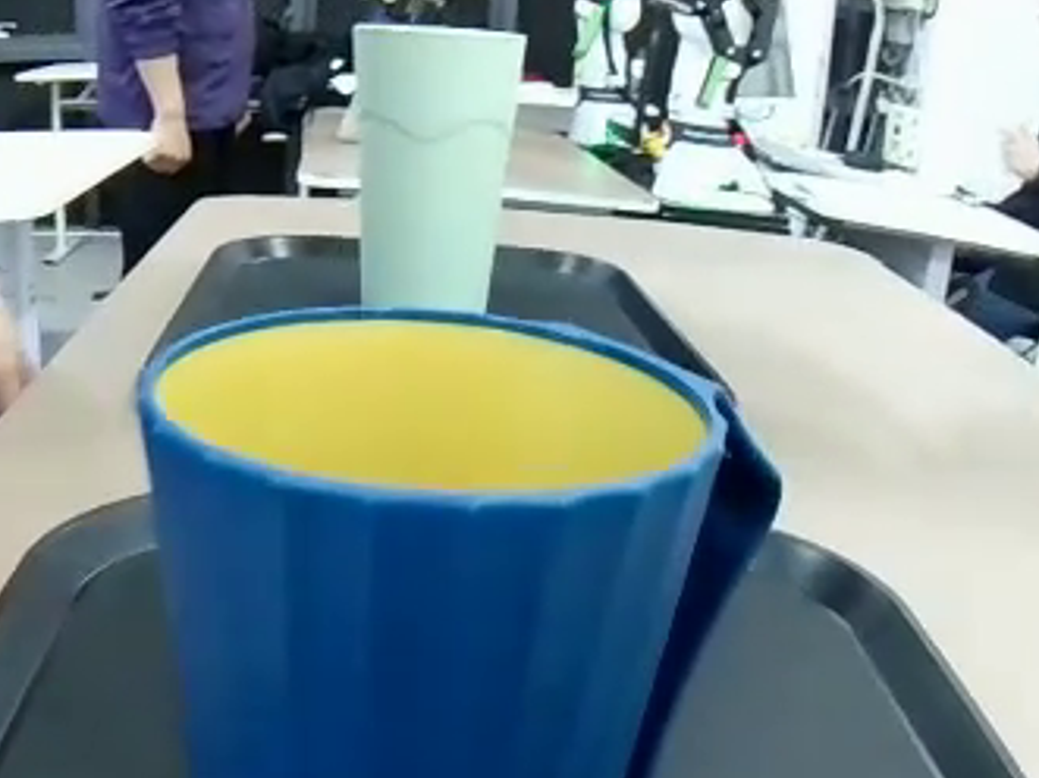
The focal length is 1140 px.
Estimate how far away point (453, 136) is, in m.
0.54
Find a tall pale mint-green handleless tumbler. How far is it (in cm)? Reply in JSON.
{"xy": [441, 89], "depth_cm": 52.2}
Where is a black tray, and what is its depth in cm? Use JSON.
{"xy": [252, 277], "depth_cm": 66.5}
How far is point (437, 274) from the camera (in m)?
0.57
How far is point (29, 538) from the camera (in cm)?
36.4
